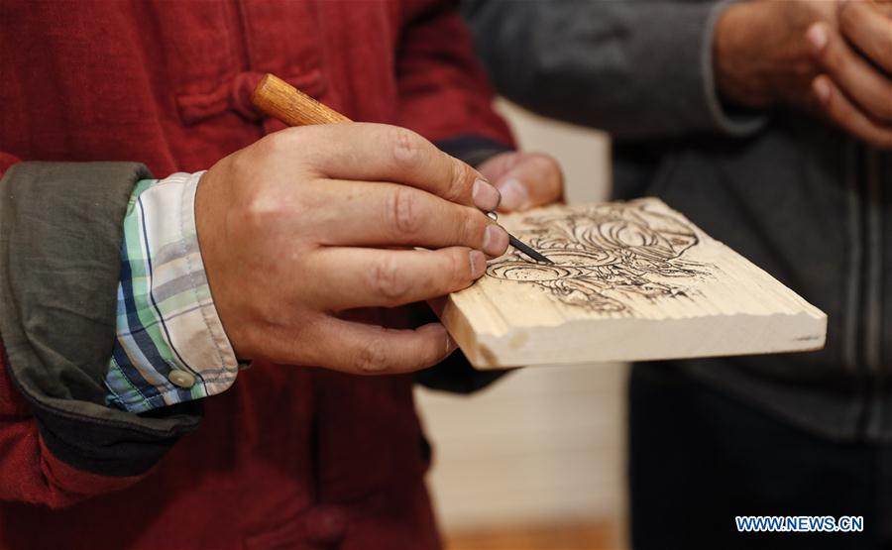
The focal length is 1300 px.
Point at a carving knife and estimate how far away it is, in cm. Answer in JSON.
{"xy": [317, 112], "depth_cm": 52.6}
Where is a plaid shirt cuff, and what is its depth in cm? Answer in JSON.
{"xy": [165, 305], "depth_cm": 50.1}
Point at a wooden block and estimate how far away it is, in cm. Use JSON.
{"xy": [622, 293], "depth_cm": 51.7}
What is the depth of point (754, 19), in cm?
72.0
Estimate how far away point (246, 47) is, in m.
0.560
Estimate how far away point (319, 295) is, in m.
0.485
